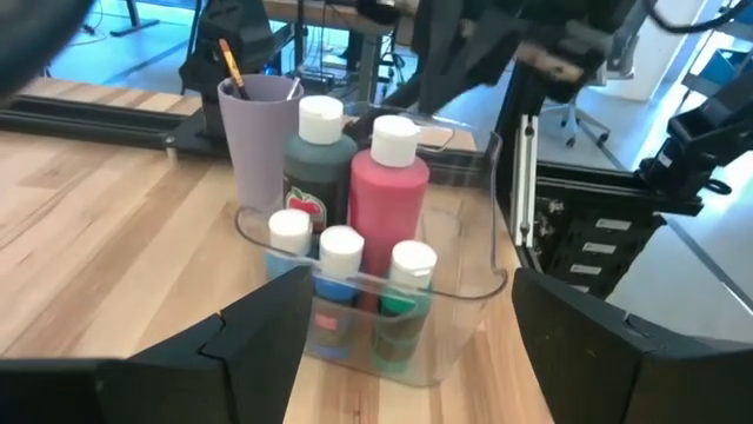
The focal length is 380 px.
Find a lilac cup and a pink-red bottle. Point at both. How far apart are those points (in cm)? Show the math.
Lilac cup: pixel (255, 130), depth: about 33.2 cm
Pink-red bottle: pixel (386, 201), depth: about 22.8 cm
Difference in the image plane: about 13.0 cm
Depth difference = 33.2 - 22.8 = 10.4 cm
Distance = sqrt(difference in the image plane^2 + depth difference^2) = sqrt(13.0^2 + 10.4^2) = 16.6 cm
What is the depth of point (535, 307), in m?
0.092
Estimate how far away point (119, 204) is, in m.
0.395
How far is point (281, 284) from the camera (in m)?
0.091
